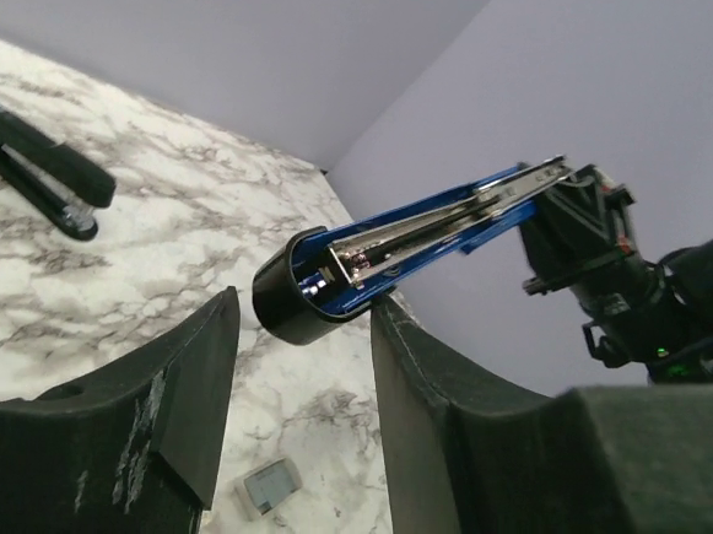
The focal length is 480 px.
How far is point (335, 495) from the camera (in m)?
0.435
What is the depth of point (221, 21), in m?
0.675
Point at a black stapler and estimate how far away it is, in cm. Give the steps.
Location: (59, 181)
Endpoints: (12, 184), (45, 135)
Size in pixels = √((45 − 12)² + (184 − 135)²) = 59 px
Real size ≈ 5.3 cm
Depth = focal length × real size / size in pixels = 480 × 5.3 / 59 = 43.1 cm
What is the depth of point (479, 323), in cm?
83.0
